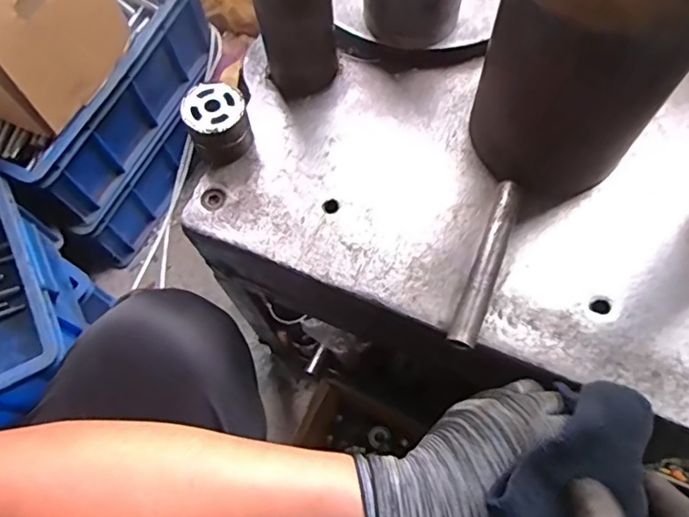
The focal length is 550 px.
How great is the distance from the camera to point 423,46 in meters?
0.489

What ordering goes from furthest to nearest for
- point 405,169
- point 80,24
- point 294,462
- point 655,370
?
point 80,24 → point 405,169 → point 655,370 → point 294,462

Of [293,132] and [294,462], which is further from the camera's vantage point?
[293,132]

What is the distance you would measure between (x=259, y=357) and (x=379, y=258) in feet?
1.527

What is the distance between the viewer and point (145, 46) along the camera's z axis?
0.757 metres

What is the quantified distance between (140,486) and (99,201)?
0.588m

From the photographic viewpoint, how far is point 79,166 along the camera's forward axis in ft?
2.397

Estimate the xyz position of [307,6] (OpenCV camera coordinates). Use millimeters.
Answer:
(-29, -196, 423)

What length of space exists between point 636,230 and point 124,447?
40.8 cm

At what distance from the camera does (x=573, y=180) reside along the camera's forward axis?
1.429ft

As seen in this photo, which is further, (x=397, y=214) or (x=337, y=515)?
(x=397, y=214)

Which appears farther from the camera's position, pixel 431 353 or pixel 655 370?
pixel 431 353

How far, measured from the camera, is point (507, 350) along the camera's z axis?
1.337ft

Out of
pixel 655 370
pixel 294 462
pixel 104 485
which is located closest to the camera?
pixel 104 485

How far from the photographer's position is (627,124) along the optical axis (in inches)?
15.12

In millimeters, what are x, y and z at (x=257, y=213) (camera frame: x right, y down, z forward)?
(-74, -38, 462)

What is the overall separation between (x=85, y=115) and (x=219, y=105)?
0.343m

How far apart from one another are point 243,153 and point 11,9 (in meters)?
0.307

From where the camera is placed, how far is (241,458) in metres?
0.336

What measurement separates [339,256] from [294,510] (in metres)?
0.194

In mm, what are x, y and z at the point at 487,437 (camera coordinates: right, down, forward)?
(88, 110, 336)

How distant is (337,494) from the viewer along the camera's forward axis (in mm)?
330

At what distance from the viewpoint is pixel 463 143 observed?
1.560 feet
